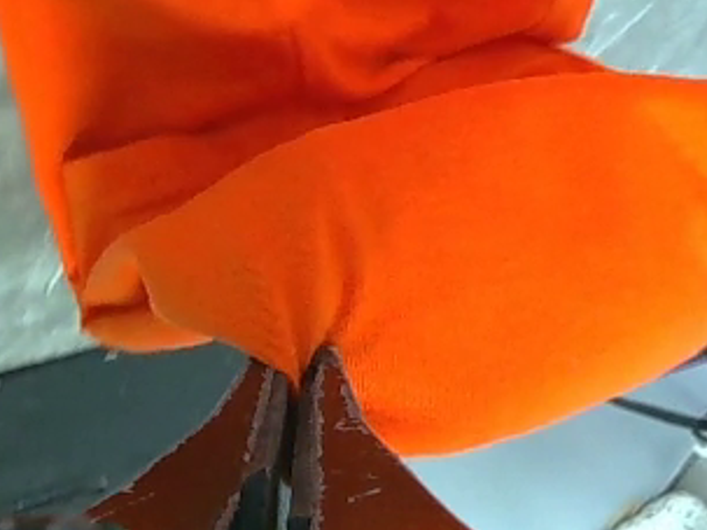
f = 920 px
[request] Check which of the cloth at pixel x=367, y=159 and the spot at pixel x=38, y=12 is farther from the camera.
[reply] spot at pixel x=38, y=12
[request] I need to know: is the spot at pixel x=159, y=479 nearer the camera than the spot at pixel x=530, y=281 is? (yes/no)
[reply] yes
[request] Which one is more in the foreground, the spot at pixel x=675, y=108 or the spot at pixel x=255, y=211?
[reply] spot at pixel x=255, y=211
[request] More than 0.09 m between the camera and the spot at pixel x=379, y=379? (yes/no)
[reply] yes
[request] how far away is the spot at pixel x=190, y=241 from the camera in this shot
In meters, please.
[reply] 0.149
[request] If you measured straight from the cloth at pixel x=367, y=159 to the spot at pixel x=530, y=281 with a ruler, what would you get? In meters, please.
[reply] 0.037
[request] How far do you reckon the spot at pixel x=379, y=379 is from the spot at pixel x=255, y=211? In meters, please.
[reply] 0.035
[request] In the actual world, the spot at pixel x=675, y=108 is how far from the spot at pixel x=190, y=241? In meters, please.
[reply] 0.102
